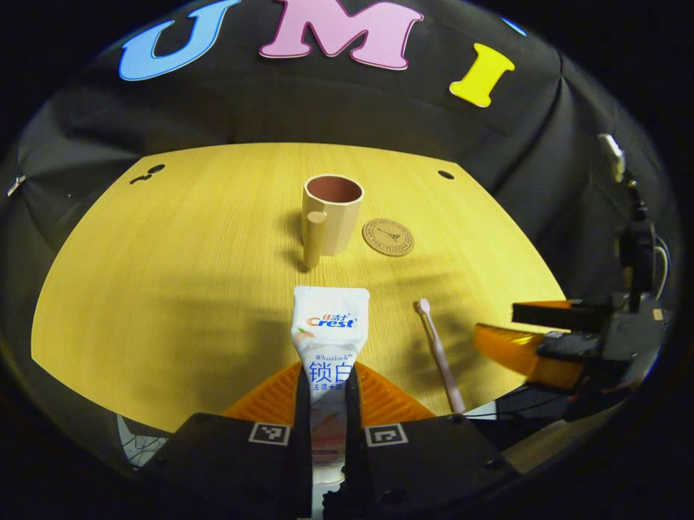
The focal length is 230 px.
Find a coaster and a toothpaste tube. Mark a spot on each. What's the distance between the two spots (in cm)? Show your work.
Coaster: pixel (388, 237), depth ≈ 37.0 cm
Toothpaste tube: pixel (330, 308), depth ≈ 14.2 cm
Offset across the image ≈ 12.5 cm
Depth offset = 37.0 - 14.2 = 22.8 cm
Straight-line distance = √(offset across the image² + depth offset²) = √(12.5² + 22.8²) = 26.0 cm
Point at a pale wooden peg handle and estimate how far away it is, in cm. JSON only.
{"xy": [317, 217], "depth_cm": 23.7}
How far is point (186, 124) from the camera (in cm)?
43.9
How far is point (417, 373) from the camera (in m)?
0.238
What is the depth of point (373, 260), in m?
0.341
